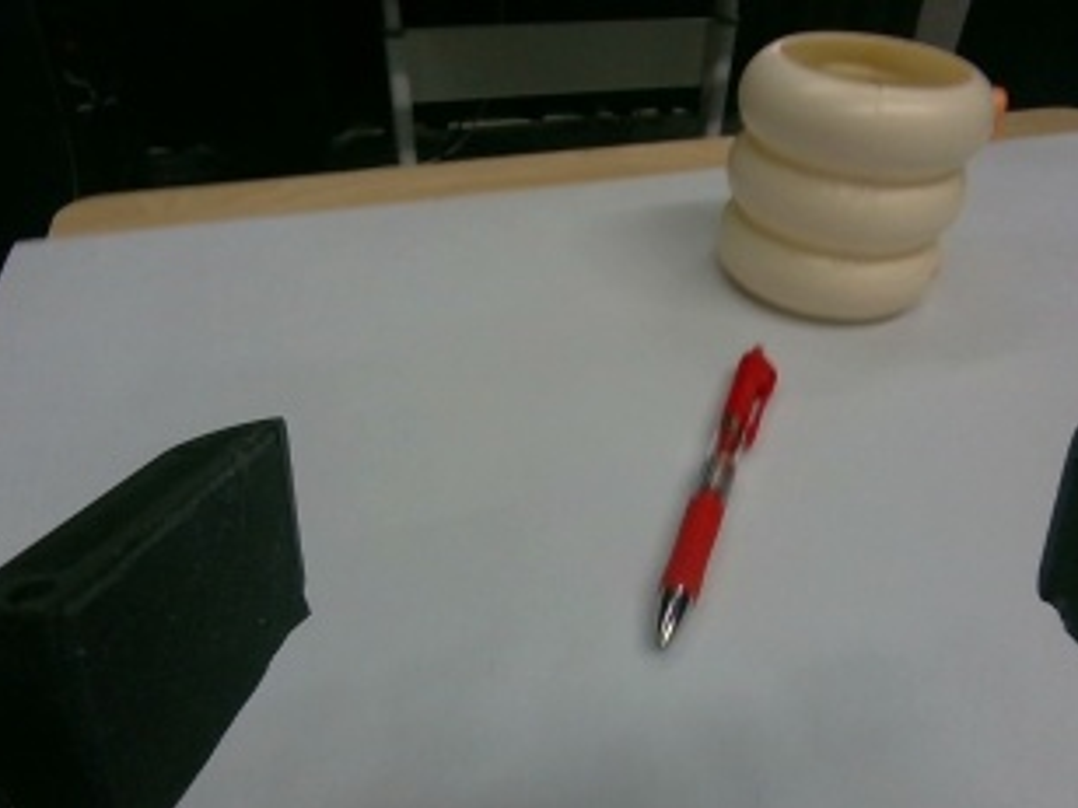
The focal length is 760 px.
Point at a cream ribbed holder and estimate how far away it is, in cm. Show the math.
Pixel: (869, 106)
Edges: (729, 159), (965, 193)
Apparent span = √((965 - 729)² + (193 - 159)²) = 238 px
Real span ≈ 9.7 cm
Depth = focal length × real span / apparent span = 760 × 9.7 / 238 = 31.0 cm
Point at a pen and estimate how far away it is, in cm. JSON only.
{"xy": [754, 376], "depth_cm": 29.3}
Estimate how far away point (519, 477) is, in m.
0.260
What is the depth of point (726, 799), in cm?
18.2
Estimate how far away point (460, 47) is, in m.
1.659
